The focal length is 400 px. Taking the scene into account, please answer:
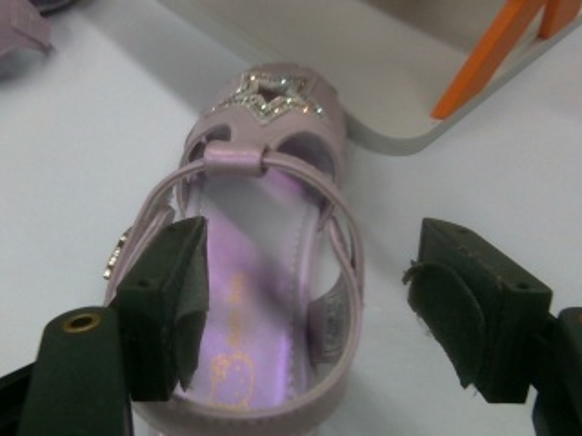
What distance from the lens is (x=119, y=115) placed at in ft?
0.70

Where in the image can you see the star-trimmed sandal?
(270, 264)

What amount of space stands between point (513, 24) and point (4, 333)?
0.25m

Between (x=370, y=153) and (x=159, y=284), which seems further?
(x=370, y=153)

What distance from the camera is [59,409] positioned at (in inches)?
1.83

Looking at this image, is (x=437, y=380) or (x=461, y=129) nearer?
(x=437, y=380)

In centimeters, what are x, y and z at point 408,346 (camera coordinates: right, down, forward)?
(4.4, 4.8, 15.0)

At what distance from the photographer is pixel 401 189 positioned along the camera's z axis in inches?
7.54

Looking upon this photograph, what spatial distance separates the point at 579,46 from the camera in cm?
26.3

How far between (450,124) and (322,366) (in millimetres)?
146

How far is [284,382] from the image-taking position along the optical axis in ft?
0.42

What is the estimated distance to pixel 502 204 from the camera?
18.8cm

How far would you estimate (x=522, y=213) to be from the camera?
18.6 centimetres

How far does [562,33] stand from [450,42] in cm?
7.9

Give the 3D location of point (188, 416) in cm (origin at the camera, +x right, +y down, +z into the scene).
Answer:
(-2.2, 4.3, 8.4)

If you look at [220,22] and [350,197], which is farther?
[220,22]

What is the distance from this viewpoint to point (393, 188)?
0.629ft

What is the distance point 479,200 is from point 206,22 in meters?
0.20
